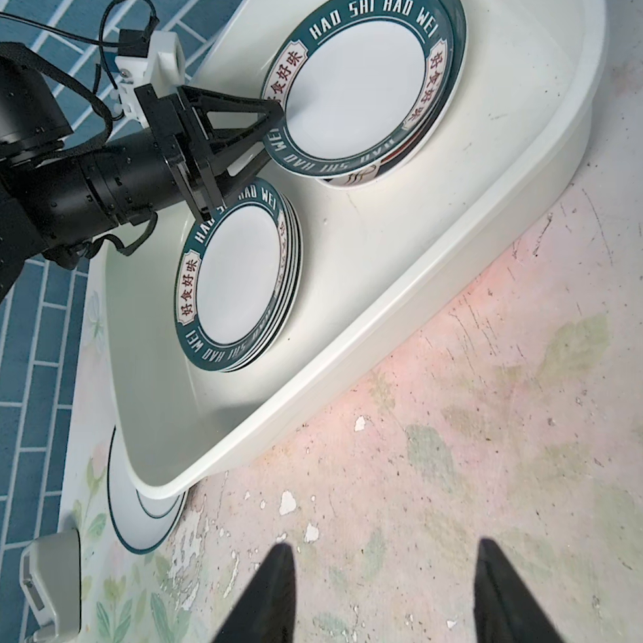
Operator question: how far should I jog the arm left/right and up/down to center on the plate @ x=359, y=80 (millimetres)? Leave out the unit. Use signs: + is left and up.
9, 80

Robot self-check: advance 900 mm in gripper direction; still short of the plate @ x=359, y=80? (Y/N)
N.

